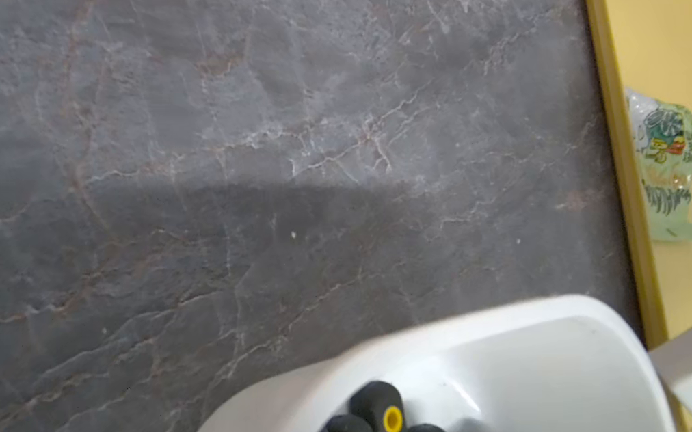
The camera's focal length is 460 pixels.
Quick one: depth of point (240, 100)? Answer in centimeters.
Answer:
about 15.9 centimeters
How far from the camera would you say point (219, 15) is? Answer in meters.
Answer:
about 0.162 meters
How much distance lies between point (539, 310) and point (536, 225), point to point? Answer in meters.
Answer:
about 0.153 meters
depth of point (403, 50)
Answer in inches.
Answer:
about 8.8 inches
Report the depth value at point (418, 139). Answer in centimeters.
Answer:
about 21.7 centimeters
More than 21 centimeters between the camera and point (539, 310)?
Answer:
no
